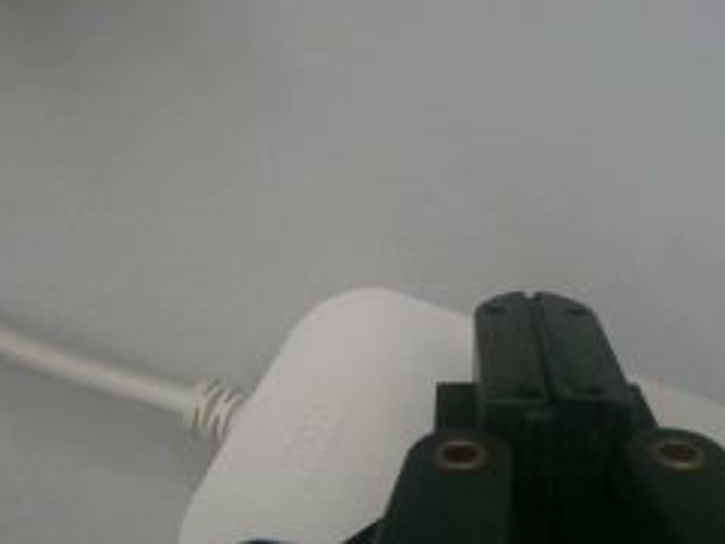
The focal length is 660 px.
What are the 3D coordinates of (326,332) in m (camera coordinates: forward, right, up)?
(0.132, -0.007, -0.012)

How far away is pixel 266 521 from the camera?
0.11 meters

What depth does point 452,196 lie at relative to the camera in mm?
184

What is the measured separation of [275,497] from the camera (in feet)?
0.38

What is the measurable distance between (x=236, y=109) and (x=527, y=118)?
91mm

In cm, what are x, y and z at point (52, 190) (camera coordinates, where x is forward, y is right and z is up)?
(20.8, -8.9, 2.3)

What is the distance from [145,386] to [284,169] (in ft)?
0.26

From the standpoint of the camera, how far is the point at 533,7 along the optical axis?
0.731 feet

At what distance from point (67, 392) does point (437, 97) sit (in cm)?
13.2

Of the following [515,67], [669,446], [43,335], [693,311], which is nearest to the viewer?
[669,446]

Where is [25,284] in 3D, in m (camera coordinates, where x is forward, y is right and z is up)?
(0.191, -0.089, -0.004)

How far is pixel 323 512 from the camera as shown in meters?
0.11

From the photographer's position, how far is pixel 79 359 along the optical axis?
15.2cm

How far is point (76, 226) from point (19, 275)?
19 mm

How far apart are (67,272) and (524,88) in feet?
0.47

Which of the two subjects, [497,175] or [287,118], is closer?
[497,175]

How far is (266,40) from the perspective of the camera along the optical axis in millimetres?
232

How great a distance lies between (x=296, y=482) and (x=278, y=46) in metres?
0.16

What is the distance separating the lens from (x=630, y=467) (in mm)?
64

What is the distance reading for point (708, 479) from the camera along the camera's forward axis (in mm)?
60

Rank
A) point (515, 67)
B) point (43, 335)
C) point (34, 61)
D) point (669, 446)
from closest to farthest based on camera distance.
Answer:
1. point (669, 446)
2. point (43, 335)
3. point (515, 67)
4. point (34, 61)

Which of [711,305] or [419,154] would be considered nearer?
[711,305]

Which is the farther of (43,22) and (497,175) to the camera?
(43,22)
